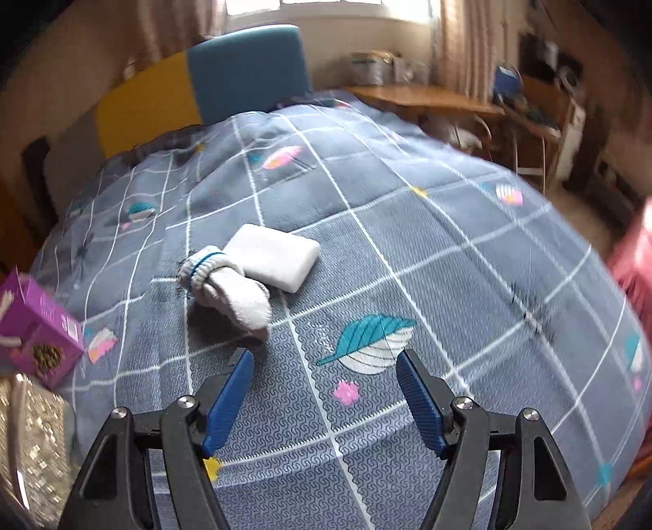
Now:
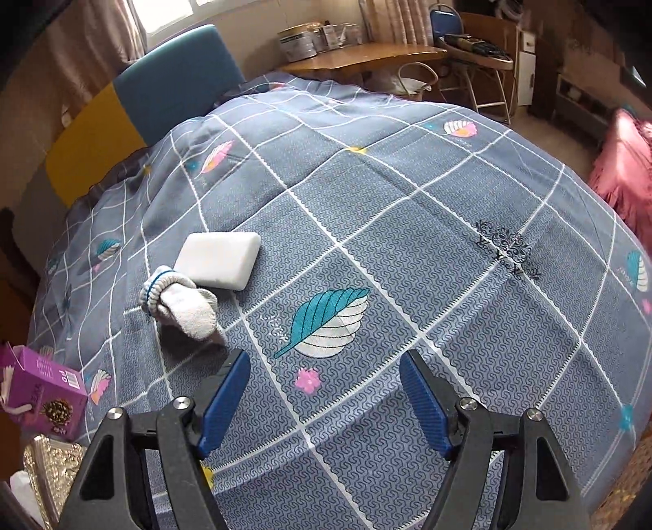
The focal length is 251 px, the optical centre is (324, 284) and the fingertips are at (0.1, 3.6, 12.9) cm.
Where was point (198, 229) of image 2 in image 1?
[252, 221]
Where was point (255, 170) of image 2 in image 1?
[321, 182]
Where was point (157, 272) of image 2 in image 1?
[207, 250]
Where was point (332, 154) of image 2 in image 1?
[396, 189]
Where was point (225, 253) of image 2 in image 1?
[283, 253]
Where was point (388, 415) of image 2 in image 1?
[416, 436]
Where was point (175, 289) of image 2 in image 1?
[227, 273]
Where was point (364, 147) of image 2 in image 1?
[424, 190]
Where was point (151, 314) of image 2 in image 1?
[190, 289]
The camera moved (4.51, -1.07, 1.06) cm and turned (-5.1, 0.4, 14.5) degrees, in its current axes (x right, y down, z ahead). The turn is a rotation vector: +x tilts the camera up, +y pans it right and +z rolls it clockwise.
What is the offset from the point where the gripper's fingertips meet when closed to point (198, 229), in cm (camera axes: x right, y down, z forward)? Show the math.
Match in image 1: (252, 221)
Lens distortion: too large to triangulate
Depth ≈ 28.1 cm
Right of the camera ≈ -15.8 cm
Down from the camera ≈ -7.0 cm
Offset = (right, down, depth) - fingertips = (-15.8, -7.0, 28.1) - (0.1, 3.6, 12.9) = (-15.9, -10.6, 15.2) cm
Would closing now pinch that exact spot? no
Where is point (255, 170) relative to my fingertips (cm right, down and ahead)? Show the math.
Match in image 1: (321, 182)
Lens distortion: too large to triangulate
Depth ≈ 29.5 cm
Right of the camera ≈ -9.0 cm
Down from the camera ≈ -15.0 cm
Offset = (right, down, depth) - fingertips = (-9.0, -15.0, 29.5) - (0.1, 3.6, 12.9) = (-9.1, -18.6, 16.6) cm
Would closing now pinch that exact spot? no
